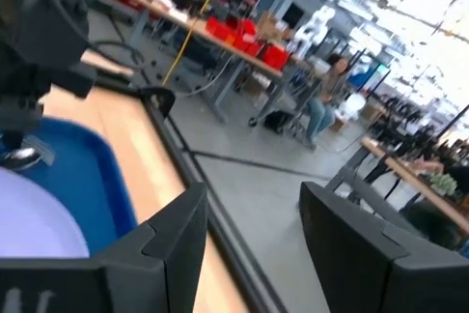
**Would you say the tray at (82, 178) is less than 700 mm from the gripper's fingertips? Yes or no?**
Yes.

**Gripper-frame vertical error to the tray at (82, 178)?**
142 mm down.

